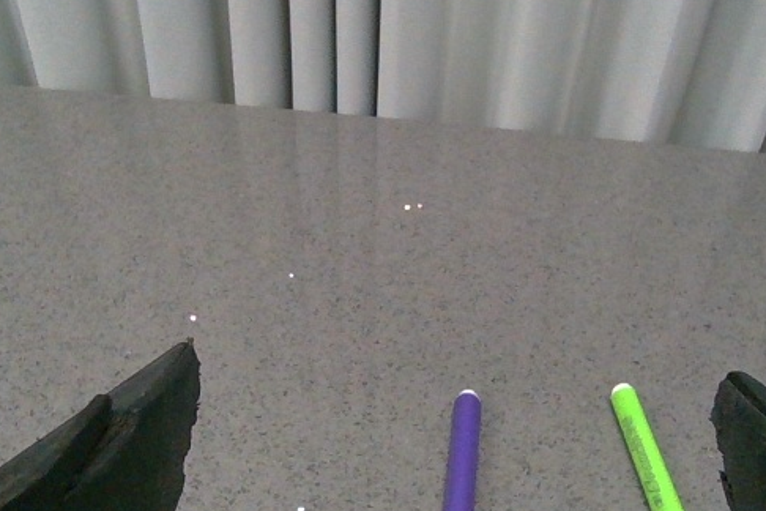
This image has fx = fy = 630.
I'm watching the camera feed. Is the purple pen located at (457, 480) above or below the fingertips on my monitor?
Below
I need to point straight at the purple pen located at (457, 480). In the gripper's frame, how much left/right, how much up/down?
Right by 2.2 centimetres and down by 19.6 centimetres
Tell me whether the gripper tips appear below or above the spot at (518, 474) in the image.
Above
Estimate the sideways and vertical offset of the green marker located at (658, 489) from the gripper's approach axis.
Right by 12.3 centimetres and down by 19.9 centimetres
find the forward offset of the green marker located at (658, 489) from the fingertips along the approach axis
~13.2 centimetres
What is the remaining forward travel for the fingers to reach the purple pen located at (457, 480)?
~13.7 centimetres
